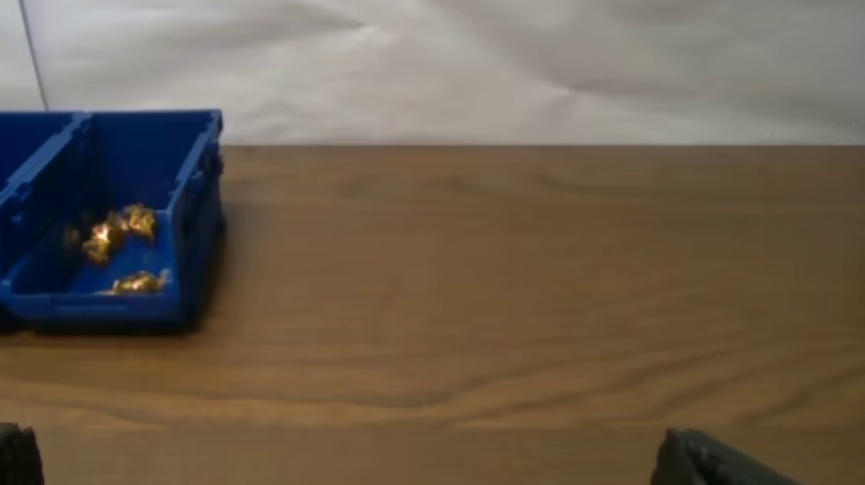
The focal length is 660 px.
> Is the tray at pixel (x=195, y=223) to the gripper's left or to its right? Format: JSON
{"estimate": "left"}
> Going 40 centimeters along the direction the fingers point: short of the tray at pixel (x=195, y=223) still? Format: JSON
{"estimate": false}
